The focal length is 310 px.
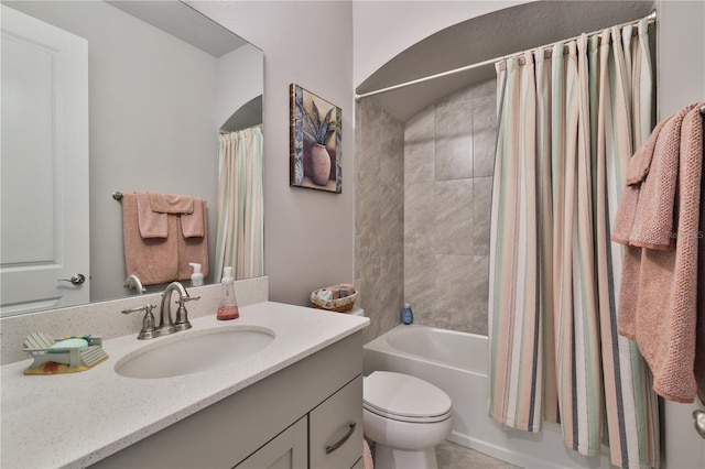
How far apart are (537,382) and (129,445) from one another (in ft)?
5.33

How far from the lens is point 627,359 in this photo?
125cm

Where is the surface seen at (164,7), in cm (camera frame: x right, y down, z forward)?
(-61, -74, 101)

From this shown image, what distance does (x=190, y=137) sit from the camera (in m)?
1.07

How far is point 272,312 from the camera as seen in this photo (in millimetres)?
1141

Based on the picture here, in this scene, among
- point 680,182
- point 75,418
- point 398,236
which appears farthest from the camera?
point 398,236

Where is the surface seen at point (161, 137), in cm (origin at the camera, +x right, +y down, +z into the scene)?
(-61, -31, 99)

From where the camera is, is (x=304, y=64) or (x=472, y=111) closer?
(x=304, y=64)

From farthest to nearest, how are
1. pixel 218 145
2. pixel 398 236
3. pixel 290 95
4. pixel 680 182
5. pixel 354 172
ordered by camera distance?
1. pixel 398 236
2. pixel 354 172
3. pixel 290 95
4. pixel 218 145
5. pixel 680 182

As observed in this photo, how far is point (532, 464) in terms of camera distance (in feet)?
5.12

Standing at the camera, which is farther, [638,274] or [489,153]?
[489,153]

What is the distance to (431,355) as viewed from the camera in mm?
2340

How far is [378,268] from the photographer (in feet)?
7.34

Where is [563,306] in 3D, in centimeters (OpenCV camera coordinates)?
(96, 33, 141)

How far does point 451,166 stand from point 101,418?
2.35 metres

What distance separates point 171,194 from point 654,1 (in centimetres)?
210

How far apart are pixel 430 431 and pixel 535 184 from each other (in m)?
1.23

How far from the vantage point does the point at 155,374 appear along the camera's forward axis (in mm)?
810

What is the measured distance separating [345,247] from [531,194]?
1.04 metres

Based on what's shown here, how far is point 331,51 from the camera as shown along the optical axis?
177 cm

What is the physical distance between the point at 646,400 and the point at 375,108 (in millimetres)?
2083

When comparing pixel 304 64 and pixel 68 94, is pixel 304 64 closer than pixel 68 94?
No

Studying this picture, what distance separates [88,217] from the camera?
2.74 ft
